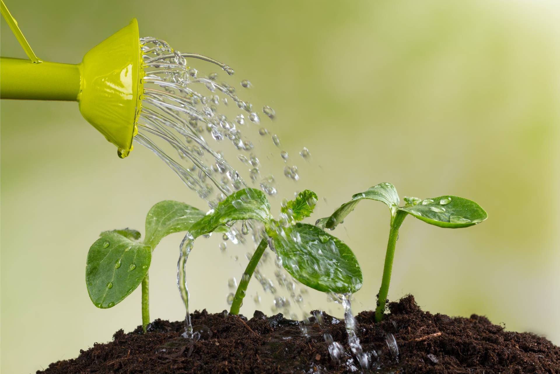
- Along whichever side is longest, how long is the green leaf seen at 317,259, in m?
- That's around 0.038 m.
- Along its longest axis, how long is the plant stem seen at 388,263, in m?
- My estimate is 0.045 m.
